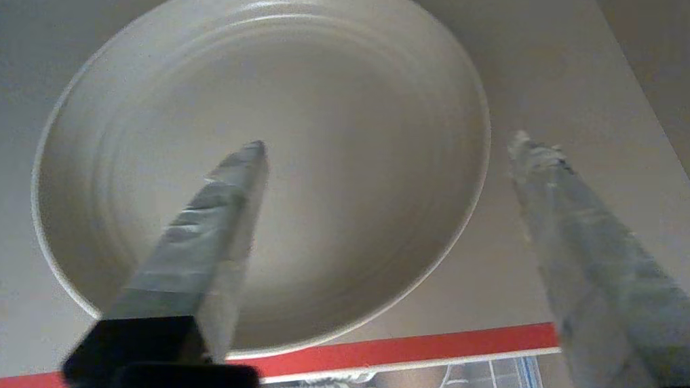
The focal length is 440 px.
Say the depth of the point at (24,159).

9.4 inches.

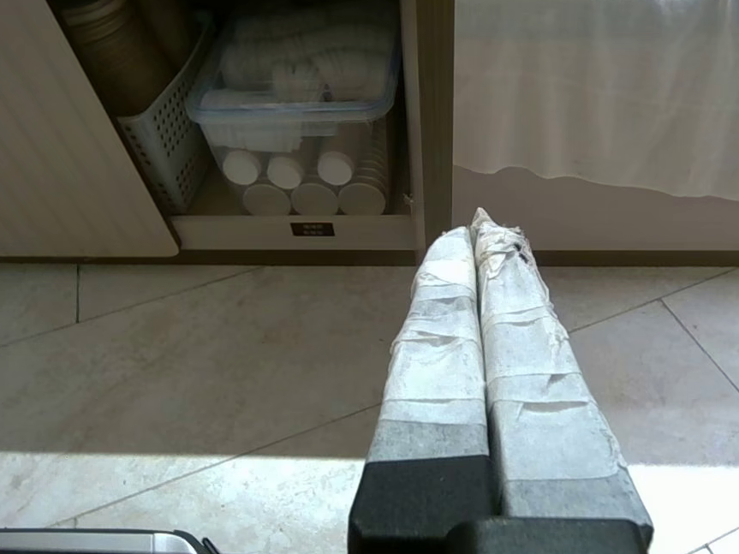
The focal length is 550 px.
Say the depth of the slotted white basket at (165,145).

35.4 inches.

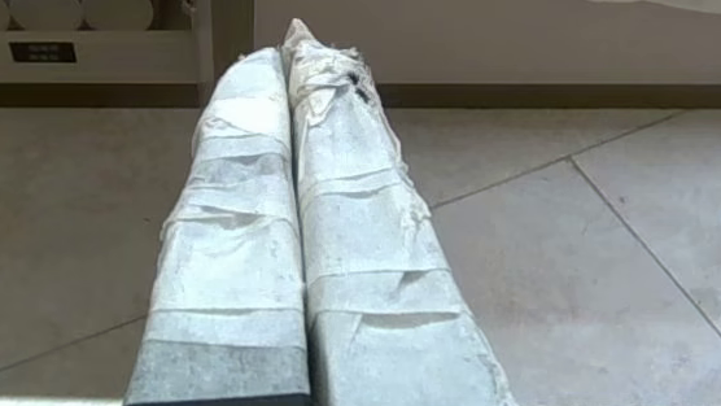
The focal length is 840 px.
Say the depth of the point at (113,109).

36.6 inches.

